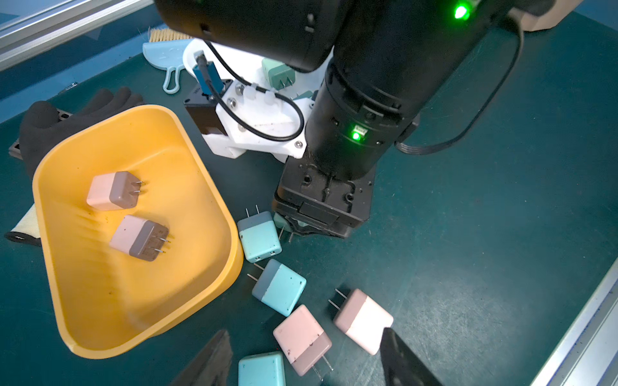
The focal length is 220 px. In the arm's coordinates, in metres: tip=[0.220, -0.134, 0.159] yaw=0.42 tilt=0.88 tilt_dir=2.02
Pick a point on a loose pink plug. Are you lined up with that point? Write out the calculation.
Loose pink plug: at (303, 336)
Where the gripper would land if it went straight down: (309, 317)
Error right in the image: about -0.006 m
Error up in the image: about -0.016 m
Image right, in the arm's axes = (cos(yaw), sin(yaw)) = (cos(0.42), sin(0.42)) = (0.913, 0.408)
Image up, in the arm's axes = (-sin(yaw), cos(yaw)) = (-0.408, 0.913)
Move = error right * image right + error up * image up = -0.006 * (0.913, 0.408) + (-0.016) * (-0.408, 0.913) = (0.001, -0.017) m
Goal = tip + move = (0.220, -0.134) + (0.001, -0.017) = (0.221, -0.151) m
Length of the move = sqrt(0.001^2 + (-0.017)^2) = 0.017 m
Lined up (within 0.02 m)? 0.017 < 0.02, so yes
